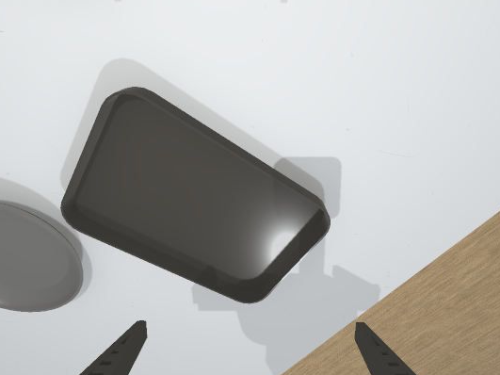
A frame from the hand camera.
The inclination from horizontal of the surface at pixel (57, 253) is 0°.
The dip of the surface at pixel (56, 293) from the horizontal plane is 32°.
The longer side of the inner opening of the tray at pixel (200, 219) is 0.199m.
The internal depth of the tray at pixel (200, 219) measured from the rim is 0.018m.
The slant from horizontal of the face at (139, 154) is 0°.
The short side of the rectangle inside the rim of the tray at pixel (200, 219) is 0.131m.
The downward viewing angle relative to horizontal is 63°.
